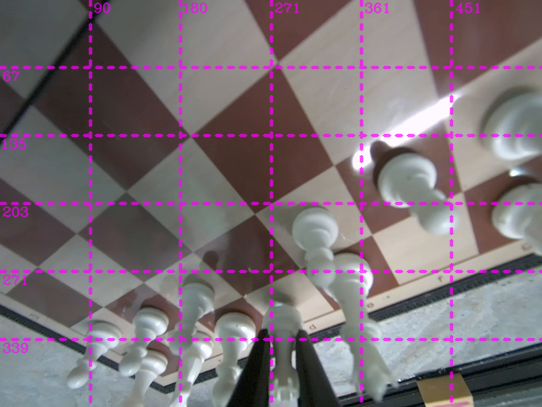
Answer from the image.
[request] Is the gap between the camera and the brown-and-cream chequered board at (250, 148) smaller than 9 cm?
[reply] yes
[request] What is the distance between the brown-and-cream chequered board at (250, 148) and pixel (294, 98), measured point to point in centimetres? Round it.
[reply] approx. 2 cm
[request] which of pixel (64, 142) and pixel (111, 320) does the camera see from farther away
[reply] pixel (111, 320)
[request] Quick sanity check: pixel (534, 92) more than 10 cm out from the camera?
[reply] no
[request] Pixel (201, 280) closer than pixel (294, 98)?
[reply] no
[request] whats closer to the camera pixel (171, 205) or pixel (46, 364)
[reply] pixel (171, 205)
